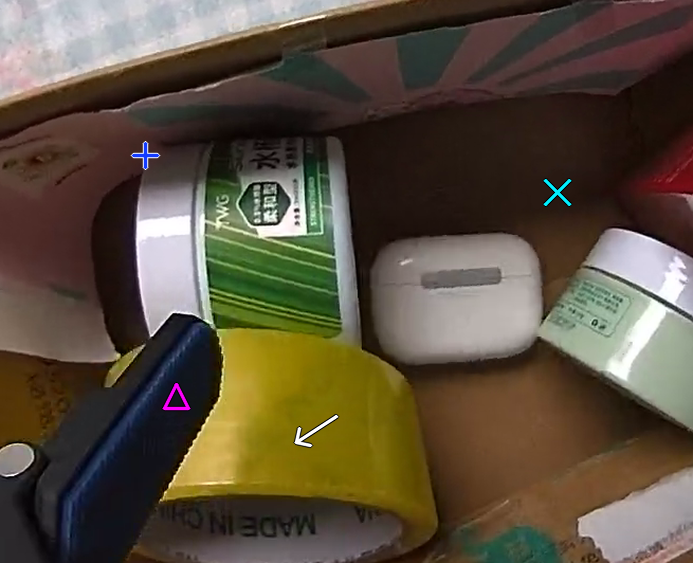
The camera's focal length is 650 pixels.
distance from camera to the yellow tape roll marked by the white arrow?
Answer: Somewhere near 15.1 centimeters.
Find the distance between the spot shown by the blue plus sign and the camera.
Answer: That's 18.6 centimeters.
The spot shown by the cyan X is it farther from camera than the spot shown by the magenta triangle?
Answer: yep
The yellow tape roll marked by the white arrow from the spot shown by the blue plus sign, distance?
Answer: ~9.4 centimeters
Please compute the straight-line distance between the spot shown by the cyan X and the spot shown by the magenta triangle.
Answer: approx 16.6 centimeters
